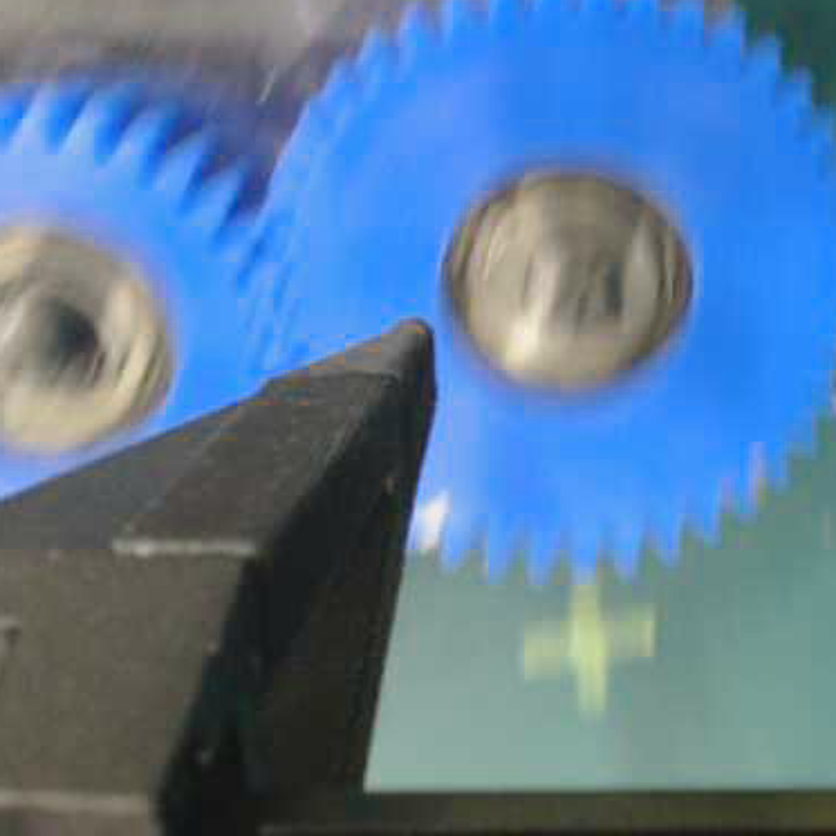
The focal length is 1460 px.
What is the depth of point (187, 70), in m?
0.215
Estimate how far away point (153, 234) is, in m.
0.183
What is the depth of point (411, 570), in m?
0.271
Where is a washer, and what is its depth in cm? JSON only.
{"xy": [565, 276], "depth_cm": 18.4}
